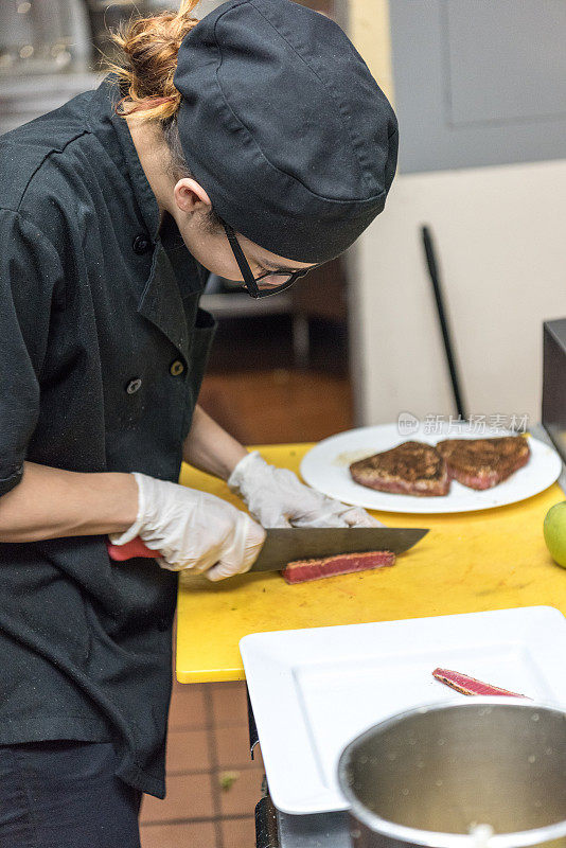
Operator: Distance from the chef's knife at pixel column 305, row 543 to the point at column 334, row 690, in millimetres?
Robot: My estimate is 237 mm.
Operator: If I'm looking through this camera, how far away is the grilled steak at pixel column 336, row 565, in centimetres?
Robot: Around 158.2 cm.
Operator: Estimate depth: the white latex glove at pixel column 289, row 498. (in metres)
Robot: Looks like 1.699 m.
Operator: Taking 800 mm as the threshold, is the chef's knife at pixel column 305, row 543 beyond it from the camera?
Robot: Yes
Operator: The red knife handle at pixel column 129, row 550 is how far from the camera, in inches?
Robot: 59.5 in.
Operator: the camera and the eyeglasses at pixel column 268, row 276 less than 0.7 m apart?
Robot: No
